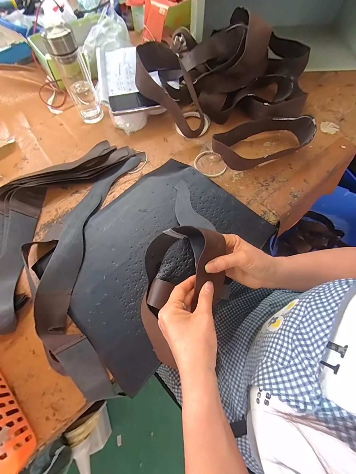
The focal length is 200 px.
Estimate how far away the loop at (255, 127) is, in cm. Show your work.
Edges: (216, 153), (313, 117)
True size ≈ 26.3 cm
Size in pixels = √((313 - 216)² + (153 - 117)²) = 103 px
Distance from the camera = focal length · true size / size in pixels = 200 · 26.3 / 103 = 51.1 cm
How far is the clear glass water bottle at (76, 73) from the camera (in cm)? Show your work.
Edges: (53, 26), (95, 123)
True size ≈ 27.6 cm
Size in pixels = √((95 - 53)² + (123 - 26)²) = 106 px
Distance from the camera = focal length · true size / size in pixels = 200 · 27.6 / 106 = 52.1 cm
